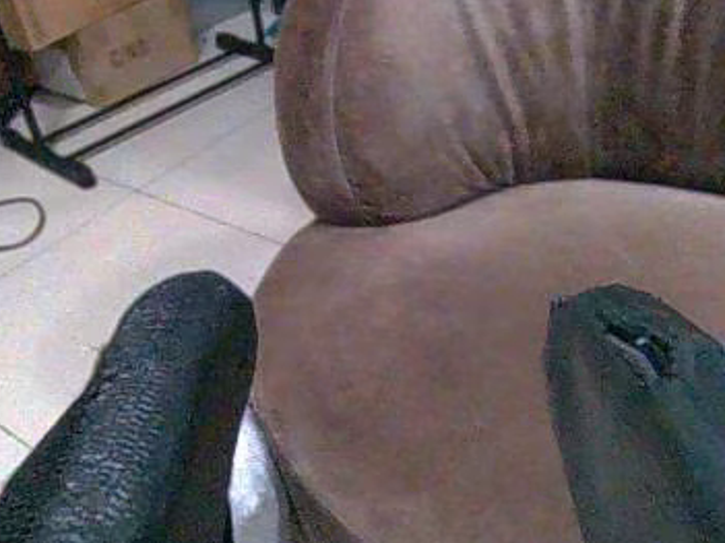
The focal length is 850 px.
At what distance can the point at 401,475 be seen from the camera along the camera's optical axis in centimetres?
58.7

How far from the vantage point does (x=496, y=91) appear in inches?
32.41

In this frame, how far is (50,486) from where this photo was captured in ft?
0.203

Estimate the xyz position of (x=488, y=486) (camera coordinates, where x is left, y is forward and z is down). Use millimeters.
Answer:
(-83, 562, 143)

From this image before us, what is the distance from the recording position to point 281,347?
2.345 feet

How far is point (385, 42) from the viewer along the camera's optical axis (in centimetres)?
76.8

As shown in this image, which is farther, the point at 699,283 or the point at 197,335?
the point at 699,283

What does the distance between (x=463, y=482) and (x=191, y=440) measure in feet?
1.716

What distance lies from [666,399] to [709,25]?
789 mm

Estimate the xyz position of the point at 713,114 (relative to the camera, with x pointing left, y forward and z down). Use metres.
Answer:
(-0.329, 0.792, -0.147)

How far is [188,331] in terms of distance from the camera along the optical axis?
81 millimetres

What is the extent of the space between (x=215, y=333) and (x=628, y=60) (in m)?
0.800

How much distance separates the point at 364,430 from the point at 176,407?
56.0 centimetres

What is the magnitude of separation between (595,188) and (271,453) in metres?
0.423

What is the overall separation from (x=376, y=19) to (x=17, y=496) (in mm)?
745

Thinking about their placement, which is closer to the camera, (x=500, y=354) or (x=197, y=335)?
(x=197, y=335)

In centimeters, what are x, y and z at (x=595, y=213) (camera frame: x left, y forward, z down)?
(-22.1, 80.2, -5.5)

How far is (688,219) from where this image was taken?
784mm

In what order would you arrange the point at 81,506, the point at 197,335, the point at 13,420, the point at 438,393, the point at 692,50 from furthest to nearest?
the point at 13,420, the point at 692,50, the point at 438,393, the point at 197,335, the point at 81,506

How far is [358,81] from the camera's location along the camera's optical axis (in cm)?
76.8

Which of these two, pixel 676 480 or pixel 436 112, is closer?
pixel 676 480

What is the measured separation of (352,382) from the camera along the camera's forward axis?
651 mm

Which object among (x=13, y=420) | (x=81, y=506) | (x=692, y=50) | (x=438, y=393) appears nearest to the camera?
(x=81, y=506)
